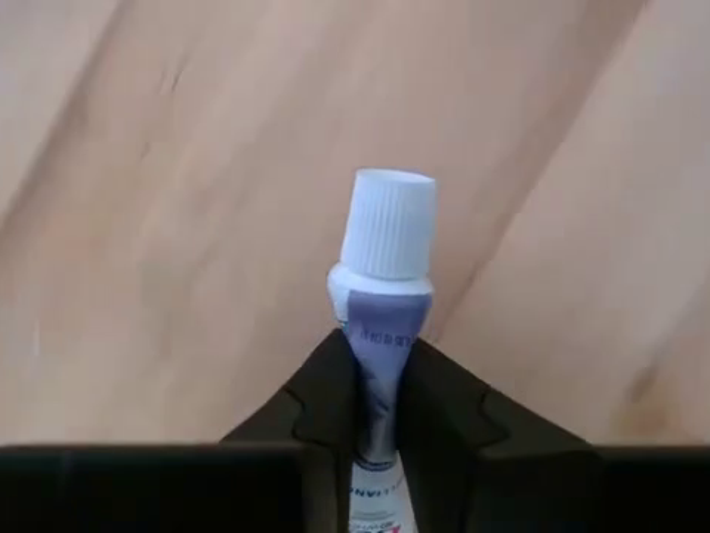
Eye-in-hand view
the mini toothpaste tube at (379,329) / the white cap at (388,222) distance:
0.02 m
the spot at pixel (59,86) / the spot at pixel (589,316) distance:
0.16 m
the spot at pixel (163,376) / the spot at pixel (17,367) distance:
0.05 m
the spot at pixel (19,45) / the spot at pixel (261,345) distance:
0.12 m
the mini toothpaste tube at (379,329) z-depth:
0.09 m
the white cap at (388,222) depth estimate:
0.09 m
